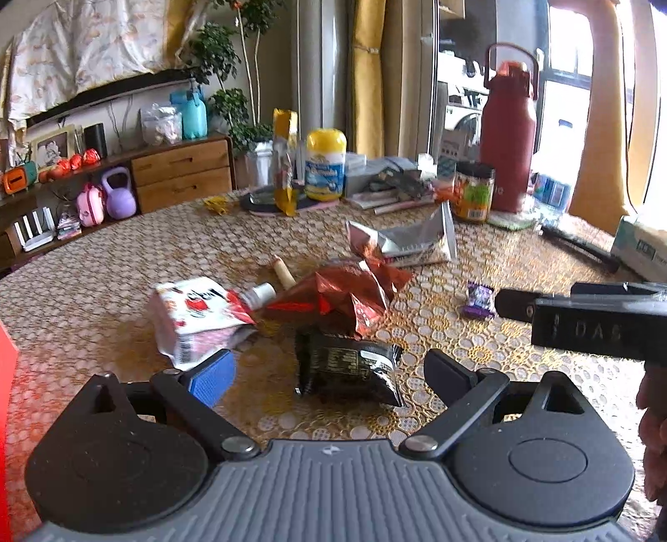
**Tell me the x, y and z of the small purple candy as seen from the camera, in inches, with x right, y down, z forward.**
5.1, 0.8, 9.8

**Please state where the black snack packet is relative to the camera as three numbers (x, y, z) in inches, using axes x right, y down, z forward.**
0.4, 2.0, 6.8

